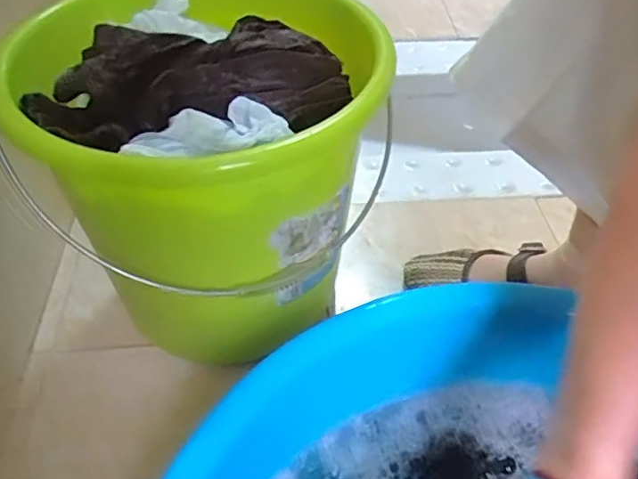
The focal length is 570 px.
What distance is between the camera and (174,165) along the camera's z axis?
1.190 feet

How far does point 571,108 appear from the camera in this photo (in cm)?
45.3

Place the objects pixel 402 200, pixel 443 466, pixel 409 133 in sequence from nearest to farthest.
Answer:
pixel 443 466 → pixel 402 200 → pixel 409 133

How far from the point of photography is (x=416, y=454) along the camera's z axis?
465mm

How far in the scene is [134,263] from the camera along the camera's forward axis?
460 mm

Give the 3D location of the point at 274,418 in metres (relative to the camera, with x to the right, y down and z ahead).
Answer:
(-0.032, 0.131, 0.422)

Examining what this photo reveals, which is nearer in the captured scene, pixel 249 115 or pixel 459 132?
pixel 249 115

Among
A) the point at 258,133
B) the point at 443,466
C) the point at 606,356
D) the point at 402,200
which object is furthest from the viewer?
the point at 402,200

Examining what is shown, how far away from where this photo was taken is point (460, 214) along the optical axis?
30.39 inches

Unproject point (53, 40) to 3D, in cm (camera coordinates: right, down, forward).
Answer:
(-24.8, -18.6, 53.0)

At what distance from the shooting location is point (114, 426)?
0.550 m

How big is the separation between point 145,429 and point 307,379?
0.701ft

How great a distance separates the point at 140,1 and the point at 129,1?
15 millimetres

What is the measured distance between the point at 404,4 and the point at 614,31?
994 millimetres

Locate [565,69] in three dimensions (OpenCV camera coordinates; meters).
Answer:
(0.190, -0.132, 0.443)

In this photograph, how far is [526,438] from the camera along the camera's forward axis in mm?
471

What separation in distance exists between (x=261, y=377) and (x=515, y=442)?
0.719ft

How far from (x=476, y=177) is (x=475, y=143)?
0.174m

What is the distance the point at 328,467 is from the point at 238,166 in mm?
251

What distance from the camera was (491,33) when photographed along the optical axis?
0.447 metres

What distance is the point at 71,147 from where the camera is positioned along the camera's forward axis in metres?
0.368

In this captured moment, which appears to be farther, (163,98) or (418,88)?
(418,88)

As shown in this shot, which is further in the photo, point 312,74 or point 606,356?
point 312,74
